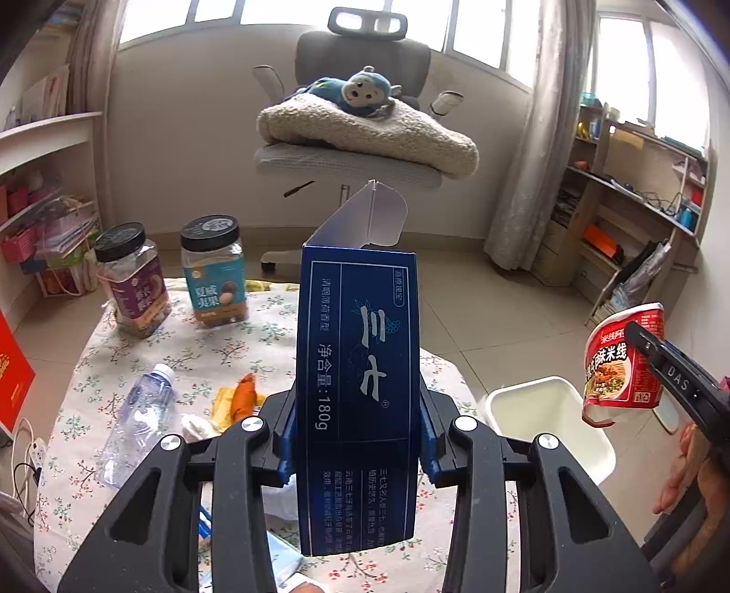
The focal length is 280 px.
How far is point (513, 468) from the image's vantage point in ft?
0.200

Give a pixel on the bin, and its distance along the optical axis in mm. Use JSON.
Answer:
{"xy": [548, 420], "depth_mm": 424}

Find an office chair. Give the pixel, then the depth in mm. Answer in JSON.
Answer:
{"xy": [360, 62], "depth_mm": 772}

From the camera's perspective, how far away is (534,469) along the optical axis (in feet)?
0.186

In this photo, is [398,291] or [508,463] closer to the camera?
[508,463]

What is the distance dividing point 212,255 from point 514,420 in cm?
56.2

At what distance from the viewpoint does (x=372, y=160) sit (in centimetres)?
58.2

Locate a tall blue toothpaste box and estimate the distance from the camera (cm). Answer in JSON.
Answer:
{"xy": [358, 365], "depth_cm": 8.5}

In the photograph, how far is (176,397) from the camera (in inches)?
11.64

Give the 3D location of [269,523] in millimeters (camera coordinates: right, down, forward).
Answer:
(-88, 216, 202)

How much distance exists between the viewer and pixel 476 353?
851 millimetres

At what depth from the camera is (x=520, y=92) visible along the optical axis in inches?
40.98

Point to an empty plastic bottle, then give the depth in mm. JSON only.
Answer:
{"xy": [142, 420], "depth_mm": 240}

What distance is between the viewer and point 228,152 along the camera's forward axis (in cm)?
97.6

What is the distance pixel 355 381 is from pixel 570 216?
5.387ft

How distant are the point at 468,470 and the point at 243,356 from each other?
1.217 ft

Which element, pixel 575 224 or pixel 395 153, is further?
pixel 575 224

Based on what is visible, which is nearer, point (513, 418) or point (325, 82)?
point (513, 418)

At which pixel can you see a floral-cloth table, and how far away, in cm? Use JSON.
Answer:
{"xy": [219, 347], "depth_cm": 37.8}

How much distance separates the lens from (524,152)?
1.062 m

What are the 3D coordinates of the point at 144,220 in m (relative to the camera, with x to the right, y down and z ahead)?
(-1.010, -0.386, 1.000)

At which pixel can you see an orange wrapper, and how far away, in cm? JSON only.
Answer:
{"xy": [244, 397], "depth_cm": 29.5}
